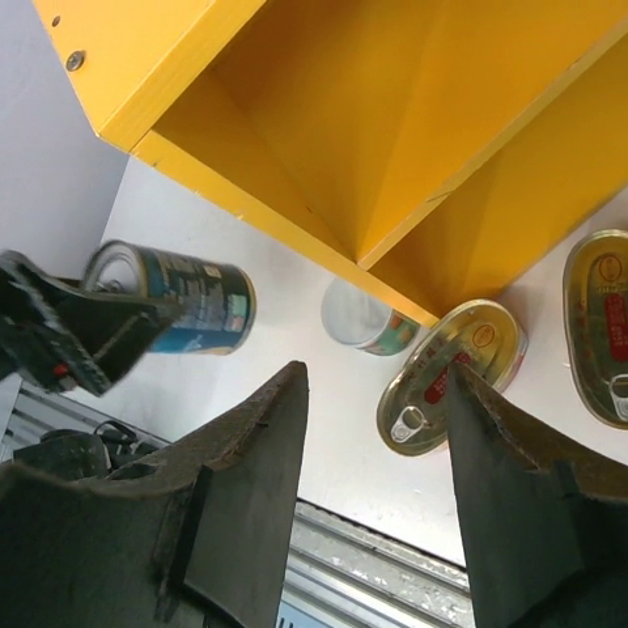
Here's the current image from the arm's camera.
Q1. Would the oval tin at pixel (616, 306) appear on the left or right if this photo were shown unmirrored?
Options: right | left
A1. right

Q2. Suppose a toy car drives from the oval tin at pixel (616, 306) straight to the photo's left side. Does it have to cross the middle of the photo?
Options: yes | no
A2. yes

